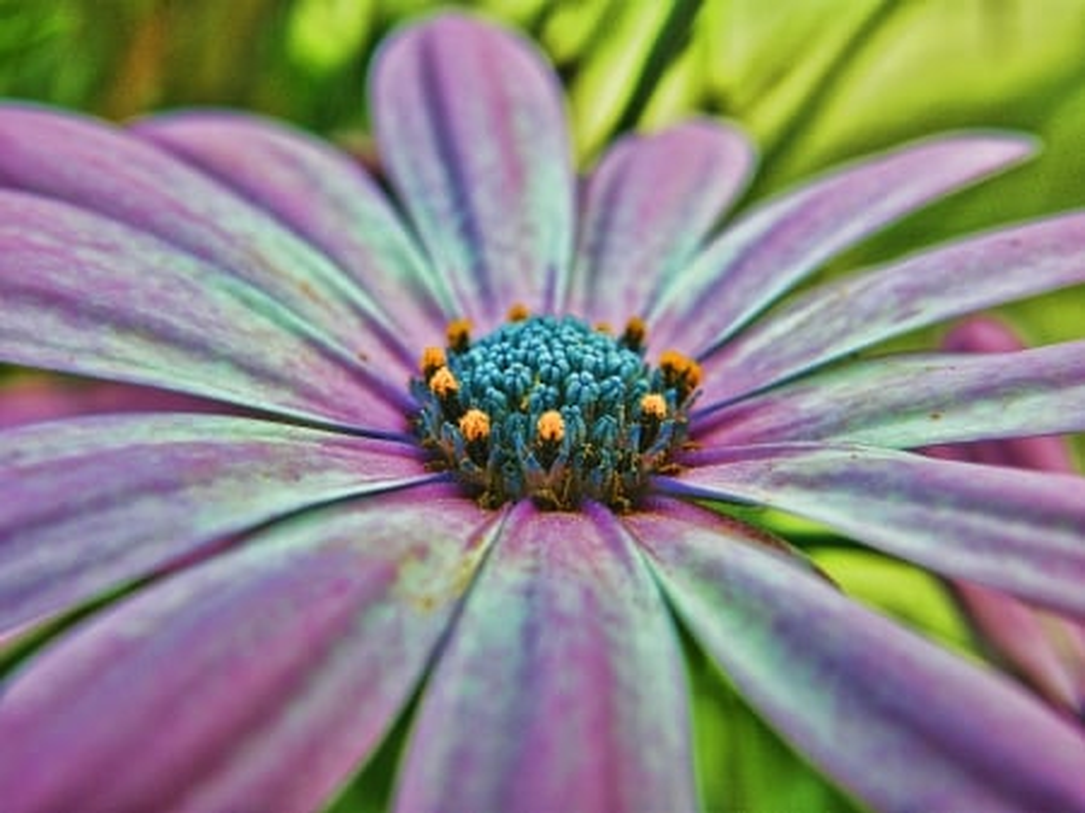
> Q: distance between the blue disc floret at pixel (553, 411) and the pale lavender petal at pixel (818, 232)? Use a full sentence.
Taking depth into account, the blue disc floret at pixel (553, 411) and the pale lavender petal at pixel (818, 232) are 1.7 cm apart.
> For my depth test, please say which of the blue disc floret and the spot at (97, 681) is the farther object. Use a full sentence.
Depth comparison of the blue disc floret and the spot at (97, 681): the farther is the blue disc floret.
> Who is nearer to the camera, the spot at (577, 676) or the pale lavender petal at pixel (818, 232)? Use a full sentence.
Looking at the spot at (577, 676) and the pale lavender petal at pixel (818, 232), what sits nearer the lens is the spot at (577, 676).
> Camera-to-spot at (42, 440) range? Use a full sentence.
The camera sees the spot at (42, 440) at a depth of 9.5 cm.
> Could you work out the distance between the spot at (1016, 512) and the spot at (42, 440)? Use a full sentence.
The distance of the spot at (1016, 512) from the spot at (42, 440) is about 3.8 cm.
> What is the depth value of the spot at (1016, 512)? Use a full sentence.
From the look of it, the spot at (1016, 512) is 9.1 cm from the camera.
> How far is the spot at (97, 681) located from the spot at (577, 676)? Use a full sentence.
Measured point to point, the spot at (97, 681) and the spot at (577, 676) are 1.7 cm apart.
